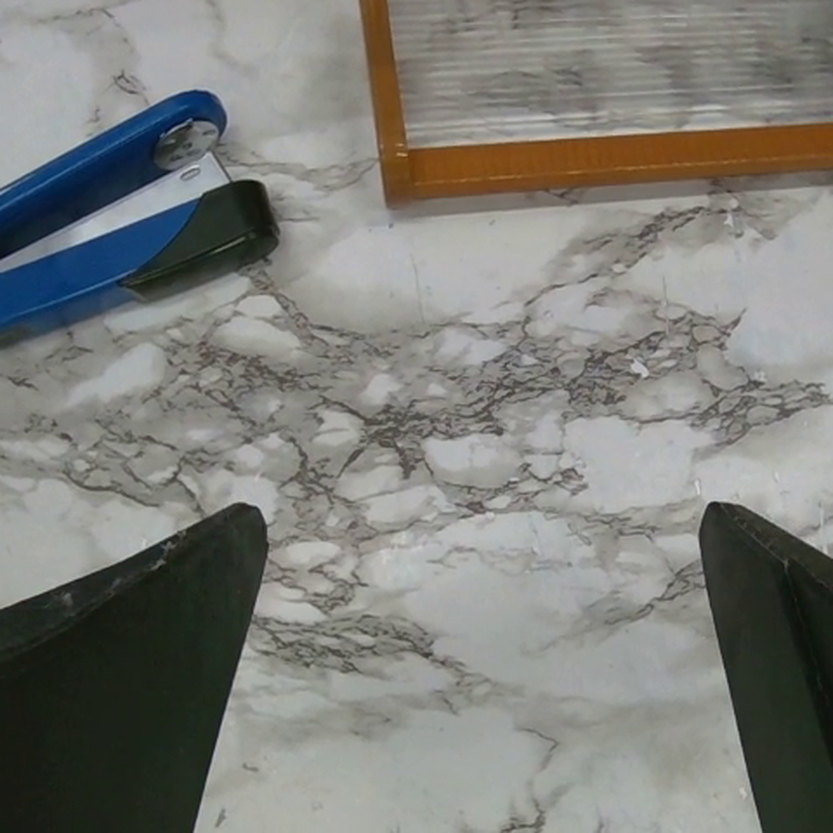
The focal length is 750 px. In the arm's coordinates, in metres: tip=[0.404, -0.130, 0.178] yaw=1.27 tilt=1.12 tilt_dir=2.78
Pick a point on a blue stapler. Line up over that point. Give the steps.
Blue stapler: pixel (124, 224)
Going straight down, the gripper lands at: (448, 567)
Error right in the picture ≈ -0.130 m
Error up in the picture ≈ 0.128 m
Picture right, in the arm's axes = (cos(yaw), sin(yaw)) = (cos(1.27), sin(1.27)) = (0.296, 0.955)
Picture up, in the arm's axes = (-sin(yaw), cos(yaw)) = (-0.955, 0.296)
Move = error right × picture right + error up × picture up = -0.130 × (0.296, 0.955) + 0.128 × (-0.955, 0.296) = (-0.161, -0.086) m
Goal = tip + move = (0.404, -0.130) + (-0.161, -0.086) = (0.243, -0.216) m
Length of the move = √((-0.161)² + (-0.086)²) = 0.183 m
Lined up before the move (within 0.02 m)? 0.183 ≥ 0.02, so no
